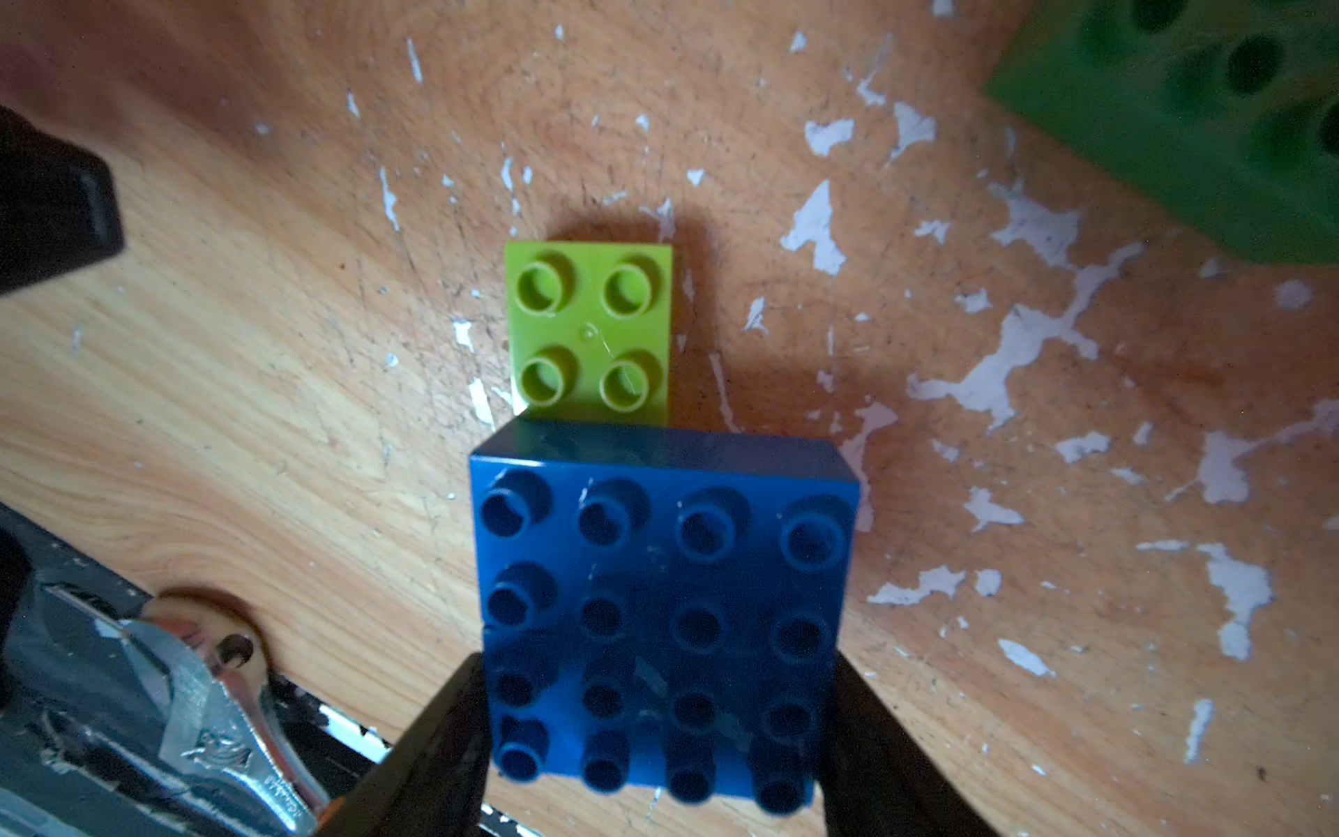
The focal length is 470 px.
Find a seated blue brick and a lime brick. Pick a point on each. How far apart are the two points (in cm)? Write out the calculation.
Seated blue brick: pixel (662, 545), depth: about 7.8 cm
Lime brick: pixel (588, 294), depth: about 9.0 cm
Offset in the image plane: about 4.4 cm
Depth offset = 9.0 - 7.8 = 1.2 cm
Straight-line distance = sqrt(offset in the image plane^2 + depth offset^2) = sqrt(4.4^2 + 1.2^2) = 4.6 cm
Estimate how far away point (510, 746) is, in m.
0.082
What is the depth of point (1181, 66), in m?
0.070
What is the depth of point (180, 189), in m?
0.113
